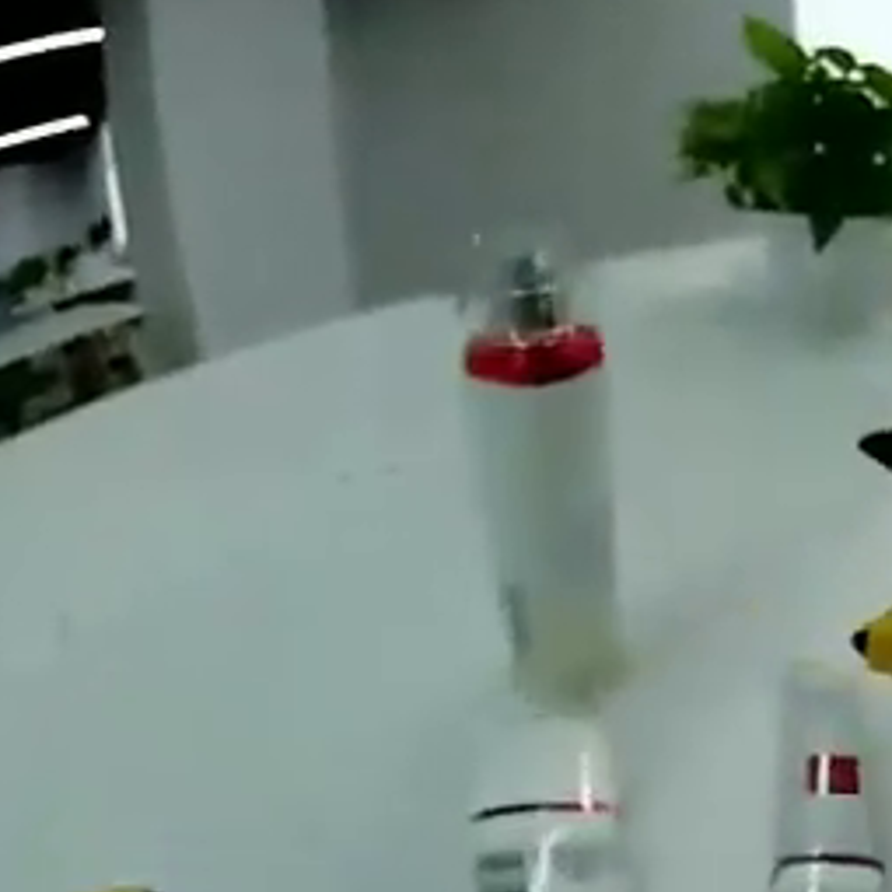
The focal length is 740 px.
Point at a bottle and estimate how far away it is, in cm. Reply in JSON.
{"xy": [536, 365], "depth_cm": 22.3}
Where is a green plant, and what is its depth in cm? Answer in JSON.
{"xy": [830, 145], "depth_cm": 68.8}
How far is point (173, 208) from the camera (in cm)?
220.6
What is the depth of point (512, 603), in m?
0.270
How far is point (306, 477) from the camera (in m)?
0.496
